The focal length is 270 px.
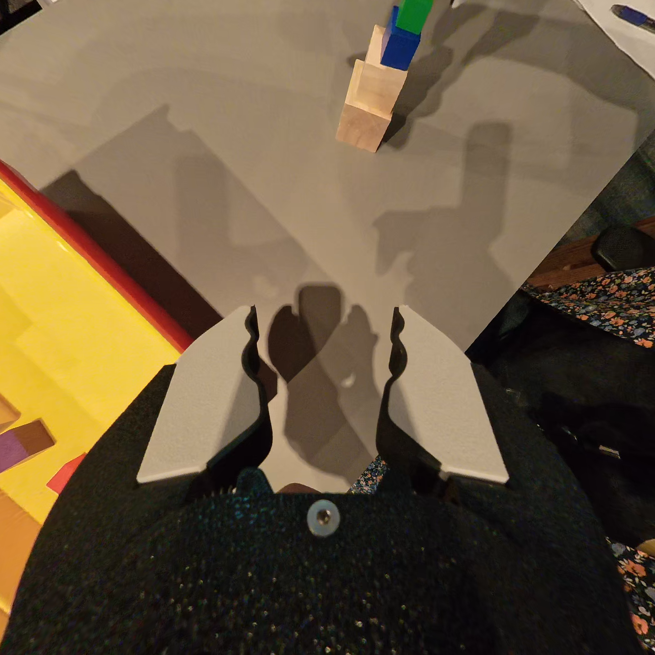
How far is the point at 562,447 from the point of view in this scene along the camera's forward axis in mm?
301

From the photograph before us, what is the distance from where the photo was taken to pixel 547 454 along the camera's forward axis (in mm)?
64

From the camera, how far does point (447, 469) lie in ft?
0.198

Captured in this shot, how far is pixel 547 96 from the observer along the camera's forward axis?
37.7 cm

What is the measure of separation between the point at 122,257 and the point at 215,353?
266 mm

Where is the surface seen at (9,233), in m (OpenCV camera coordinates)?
(-0.276, -0.082, 0.239)

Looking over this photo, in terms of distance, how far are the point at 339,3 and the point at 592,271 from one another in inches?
40.45

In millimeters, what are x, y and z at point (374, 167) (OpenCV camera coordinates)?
(56, -193, 331)

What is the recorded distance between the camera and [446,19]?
359 mm

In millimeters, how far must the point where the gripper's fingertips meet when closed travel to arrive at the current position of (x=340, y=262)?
187

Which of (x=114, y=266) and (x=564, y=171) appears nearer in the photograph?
(x=114, y=266)

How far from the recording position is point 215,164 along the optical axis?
30.1cm

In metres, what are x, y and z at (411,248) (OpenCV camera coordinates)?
(0.102, -0.095, 0.333)

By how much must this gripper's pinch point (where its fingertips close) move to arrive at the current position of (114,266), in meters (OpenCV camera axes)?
(-0.195, -0.046, 0.110)

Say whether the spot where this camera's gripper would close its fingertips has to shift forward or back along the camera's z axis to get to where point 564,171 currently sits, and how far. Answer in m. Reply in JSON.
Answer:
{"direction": "forward", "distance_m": 0.232}

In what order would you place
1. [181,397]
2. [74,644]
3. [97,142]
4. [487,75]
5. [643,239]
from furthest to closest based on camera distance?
1. [643,239]
2. [487,75]
3. [97,142]
4. [181,397]
5. [74,644]

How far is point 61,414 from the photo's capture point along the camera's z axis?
0.776 feet

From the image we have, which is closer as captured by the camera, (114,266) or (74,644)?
(74,644)

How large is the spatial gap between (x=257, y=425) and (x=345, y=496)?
0.029 metres

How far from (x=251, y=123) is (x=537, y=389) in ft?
1.541

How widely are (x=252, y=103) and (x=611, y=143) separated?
0.494 m

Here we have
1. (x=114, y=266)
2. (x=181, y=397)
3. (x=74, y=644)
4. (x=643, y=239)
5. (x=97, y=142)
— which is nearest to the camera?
(x=74, y=644)

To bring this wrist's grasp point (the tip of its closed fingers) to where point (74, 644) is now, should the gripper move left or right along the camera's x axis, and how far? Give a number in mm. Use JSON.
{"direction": "left", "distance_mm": 32}

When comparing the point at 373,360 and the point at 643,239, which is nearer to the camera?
the point at 373,360

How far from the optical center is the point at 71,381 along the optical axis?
0.239 meters

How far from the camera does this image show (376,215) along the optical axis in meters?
0.328

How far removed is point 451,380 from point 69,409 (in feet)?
1.010
